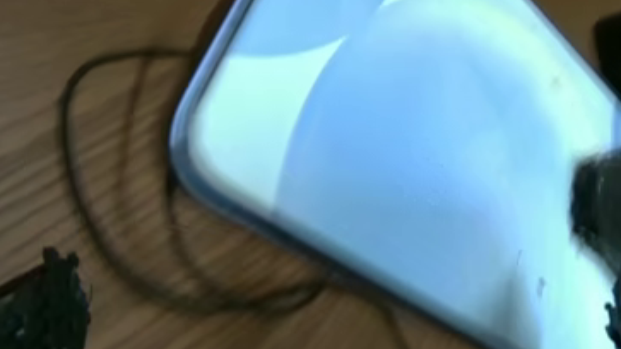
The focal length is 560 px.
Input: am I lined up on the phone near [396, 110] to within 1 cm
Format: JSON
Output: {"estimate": false}
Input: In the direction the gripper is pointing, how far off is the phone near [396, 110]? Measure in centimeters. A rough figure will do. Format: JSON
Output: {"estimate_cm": 1}
